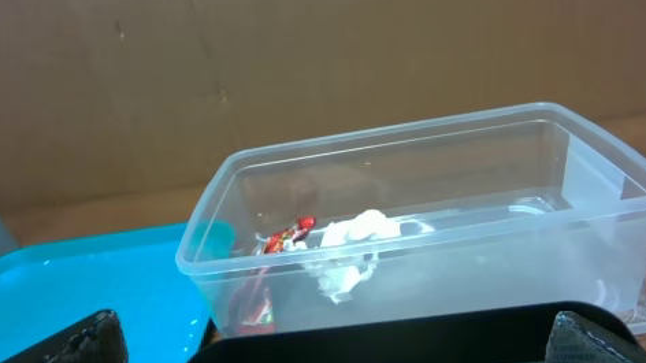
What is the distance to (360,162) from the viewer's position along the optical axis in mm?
443

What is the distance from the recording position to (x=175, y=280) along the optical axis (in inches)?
17.47

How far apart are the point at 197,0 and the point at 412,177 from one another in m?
0.342

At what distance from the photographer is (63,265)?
51.5 centimetres

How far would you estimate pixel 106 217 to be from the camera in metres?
0.616

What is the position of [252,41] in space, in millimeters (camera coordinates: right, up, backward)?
(-90, 179, -567)

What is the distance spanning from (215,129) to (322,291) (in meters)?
0.390

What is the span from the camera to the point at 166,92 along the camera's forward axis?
0.600m

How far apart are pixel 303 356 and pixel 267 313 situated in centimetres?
3.8

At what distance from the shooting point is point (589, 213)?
10.13 inches

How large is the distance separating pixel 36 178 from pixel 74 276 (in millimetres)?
258

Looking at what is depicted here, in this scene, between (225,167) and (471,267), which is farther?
(225,167)

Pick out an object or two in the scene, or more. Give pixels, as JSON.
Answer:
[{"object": "clear tub", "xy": [585, 202]}]

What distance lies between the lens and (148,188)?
670mm

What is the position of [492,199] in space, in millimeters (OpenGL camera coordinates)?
(174, -18, -451)

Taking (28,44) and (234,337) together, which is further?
(28,44)

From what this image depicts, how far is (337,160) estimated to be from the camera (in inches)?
17.37

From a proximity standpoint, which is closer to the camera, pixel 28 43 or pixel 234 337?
pixel 234 337
